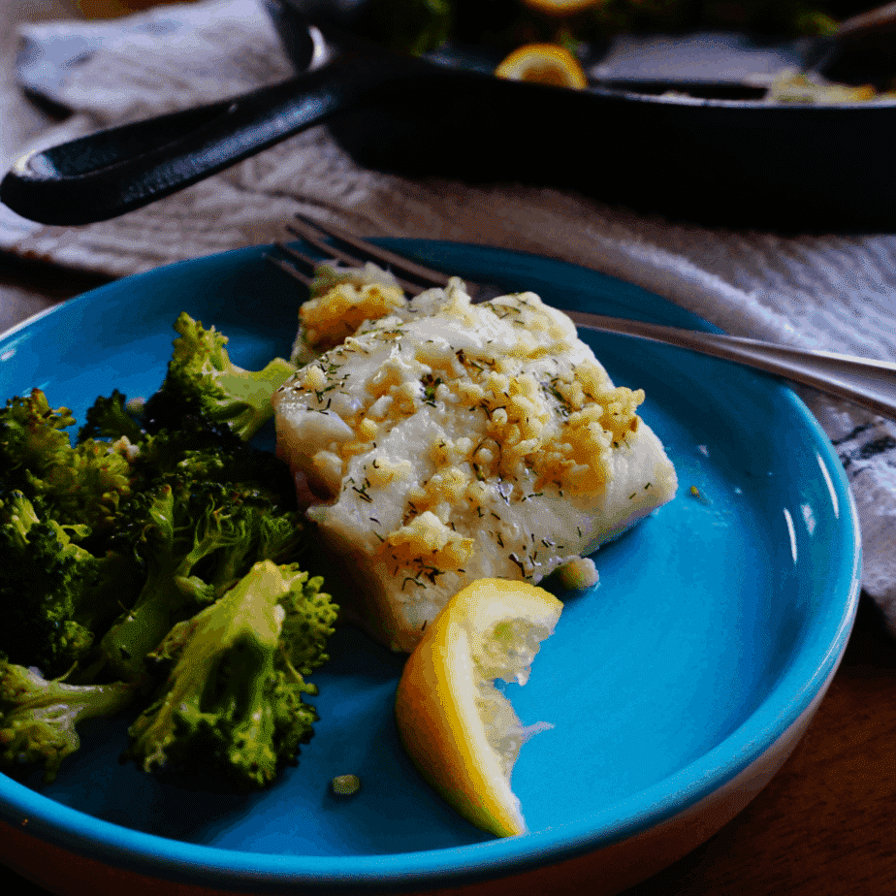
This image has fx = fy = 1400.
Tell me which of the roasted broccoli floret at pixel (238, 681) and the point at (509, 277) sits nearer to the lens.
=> the roasted broccoli floret at pixel (238, 681)
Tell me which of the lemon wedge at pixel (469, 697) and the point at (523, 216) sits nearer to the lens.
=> the lemon wedge at pixel (469, 697)
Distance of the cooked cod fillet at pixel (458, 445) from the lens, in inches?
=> 15.1 in
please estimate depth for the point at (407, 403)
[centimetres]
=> 38.7 cm
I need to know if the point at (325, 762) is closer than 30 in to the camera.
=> yep
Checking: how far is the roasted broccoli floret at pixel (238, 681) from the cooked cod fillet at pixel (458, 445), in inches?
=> 3.6 in
